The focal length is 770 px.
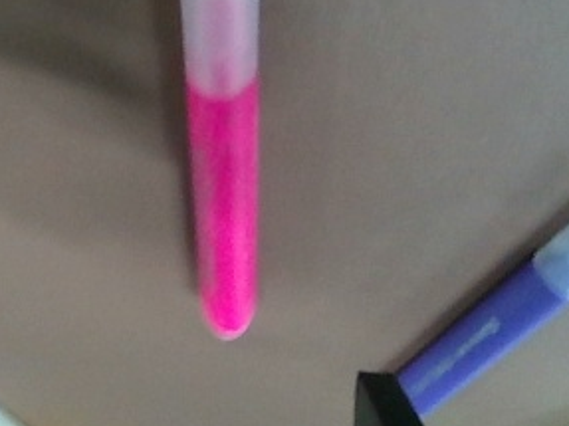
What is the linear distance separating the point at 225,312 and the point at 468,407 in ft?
0.42

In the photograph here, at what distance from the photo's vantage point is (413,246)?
22.5 centimetres

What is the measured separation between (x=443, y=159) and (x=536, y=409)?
0.15 m

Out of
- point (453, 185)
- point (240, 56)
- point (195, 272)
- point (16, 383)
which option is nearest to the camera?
point (240, 56)

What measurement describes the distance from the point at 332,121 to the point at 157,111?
4.1 cm

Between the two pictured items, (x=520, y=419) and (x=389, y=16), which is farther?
(x=520, y=419)

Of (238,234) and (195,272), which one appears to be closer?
(238,234)

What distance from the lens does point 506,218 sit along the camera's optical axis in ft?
0.72

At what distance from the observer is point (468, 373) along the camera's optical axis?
0.26m

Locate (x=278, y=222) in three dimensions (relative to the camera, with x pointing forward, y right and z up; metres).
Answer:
(0.212, -0.002, -0.002)

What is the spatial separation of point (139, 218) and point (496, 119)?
0.09 m

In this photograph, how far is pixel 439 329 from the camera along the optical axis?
261 millimetres

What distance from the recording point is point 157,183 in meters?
0.20

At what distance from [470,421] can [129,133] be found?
19.7cm

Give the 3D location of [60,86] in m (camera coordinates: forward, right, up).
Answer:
(0.168, -0.051, 0.029)

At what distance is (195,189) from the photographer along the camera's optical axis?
191mm

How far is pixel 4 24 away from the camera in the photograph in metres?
0.15

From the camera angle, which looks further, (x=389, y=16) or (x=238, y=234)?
(x=238, y=234)

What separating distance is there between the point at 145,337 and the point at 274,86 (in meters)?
0.11

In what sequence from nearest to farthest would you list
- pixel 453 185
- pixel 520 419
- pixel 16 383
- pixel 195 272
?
pixel 453 185, pixel 195 272, pixel 16 383, pixel 520 419

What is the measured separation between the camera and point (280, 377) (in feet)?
0.91

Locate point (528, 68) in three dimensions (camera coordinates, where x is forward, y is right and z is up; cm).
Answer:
(17.6, 5.4, 3.3)

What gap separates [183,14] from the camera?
15.2 cm
